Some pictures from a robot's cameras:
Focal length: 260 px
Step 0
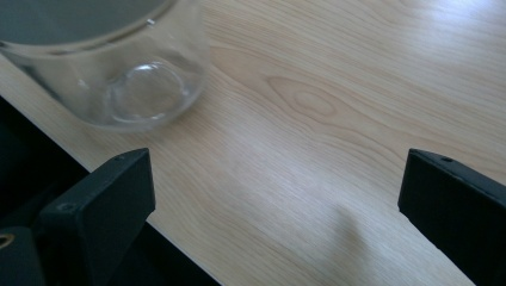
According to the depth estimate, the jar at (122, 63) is 15.9 centimeters from the camera.
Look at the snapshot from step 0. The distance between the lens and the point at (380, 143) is 13.9 centimeters.
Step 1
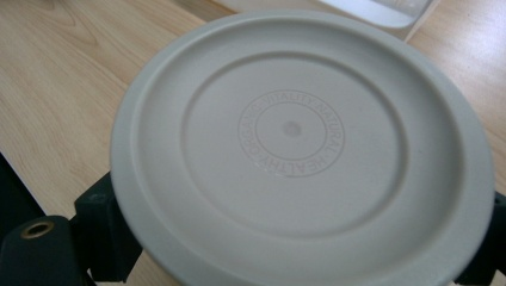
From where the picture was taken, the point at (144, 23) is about 24.3 centimeters away.
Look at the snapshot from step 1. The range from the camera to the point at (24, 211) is 14.6 centimeters.
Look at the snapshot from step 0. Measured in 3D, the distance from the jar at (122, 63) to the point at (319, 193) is 13.8 centimeters.
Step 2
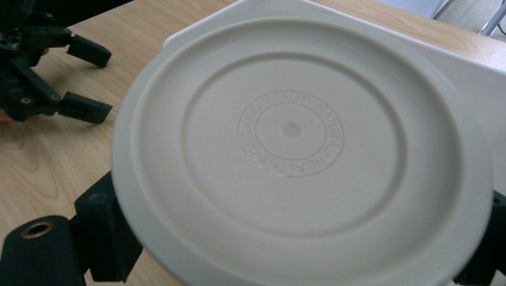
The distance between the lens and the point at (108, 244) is 6.5 centimeters.
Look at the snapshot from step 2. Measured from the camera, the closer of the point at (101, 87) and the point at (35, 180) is the point at (35, 180).
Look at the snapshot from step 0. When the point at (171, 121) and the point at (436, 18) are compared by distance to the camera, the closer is the point at (171, 121).
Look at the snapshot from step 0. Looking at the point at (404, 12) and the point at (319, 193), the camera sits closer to the point at (319, 193).
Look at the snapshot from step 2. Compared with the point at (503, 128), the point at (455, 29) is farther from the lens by 19.2 centimeters.
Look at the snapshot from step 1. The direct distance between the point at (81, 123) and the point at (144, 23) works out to 12.0 centimeters.
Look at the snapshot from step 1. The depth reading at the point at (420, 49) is 23.1 centimeters.
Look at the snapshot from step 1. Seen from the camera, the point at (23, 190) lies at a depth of 15.2 centimeters.
